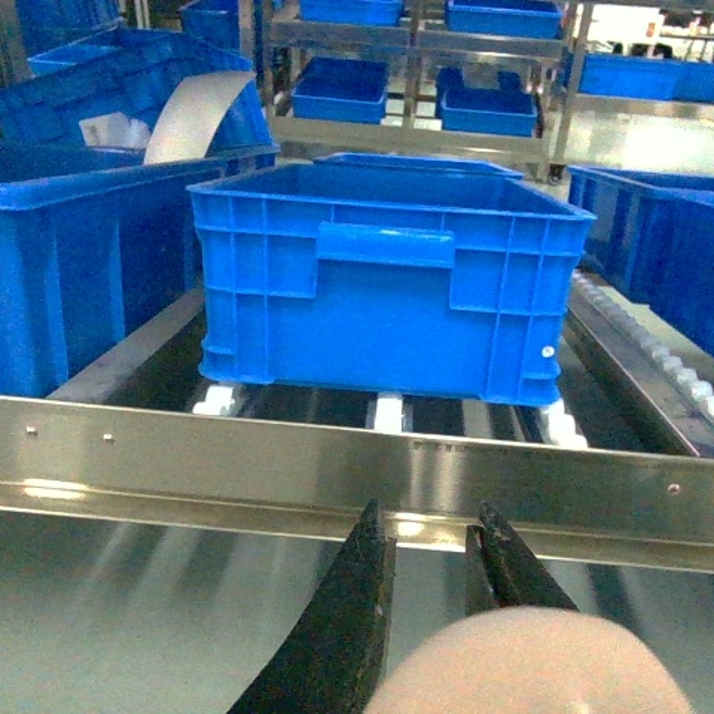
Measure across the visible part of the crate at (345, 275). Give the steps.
True span ≈ 28.8 cm
Edge pixels: (204, 265), (567, 293)
Apparent span = sqrt((567 - 204)^2 + (293 - 265)^2) = 364 px
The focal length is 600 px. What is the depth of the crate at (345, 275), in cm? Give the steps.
Depth = focal length * true span / apparent span = 600 * 28.8 / 364 = 47.5 cm
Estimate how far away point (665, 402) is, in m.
0.504
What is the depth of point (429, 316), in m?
0.480
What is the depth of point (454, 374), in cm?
50.3
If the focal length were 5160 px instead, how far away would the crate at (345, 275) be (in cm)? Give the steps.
Depth = focal length * true span / apparent span = 5160 * 28.8 / 364 = 408.3 cm
